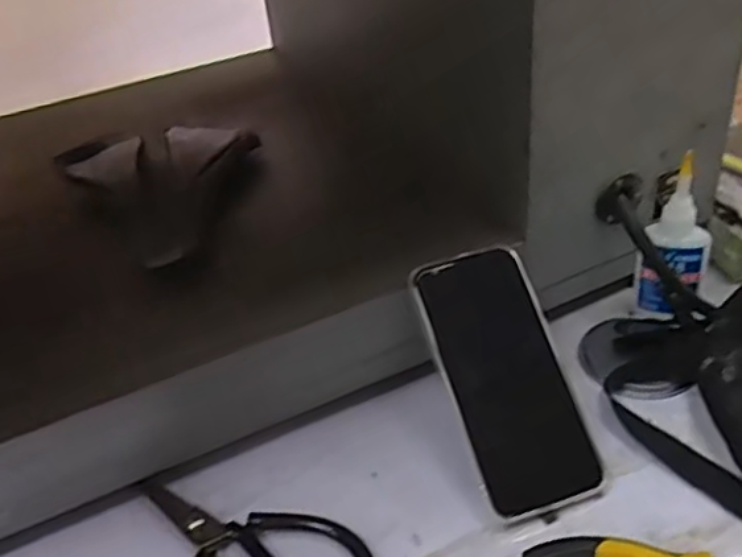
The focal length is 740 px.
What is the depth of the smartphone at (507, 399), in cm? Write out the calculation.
Edge pixels: (459, 255), (557, 507)
True span across the line of sight ~ 16.8 cm
Span in pixels = sqrt((557 - 459)**2 + (507 - 255)**2) = 270 px
Depth = focal length * true span / span in pixels = 740 * 16.8 / 270 = 46.0 cm
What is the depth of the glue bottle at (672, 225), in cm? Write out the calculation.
Edge pixels: (692, 151), (642, 316)
True span across the line of sight ~ 12.2 cm
Span in pixels = sqrt((692 - 642)**2 + (316 - 151)**2) = 172 px
Depth = focal length * true span / span in pixels = 740 * 12.2 / 172 = 52.5 cm
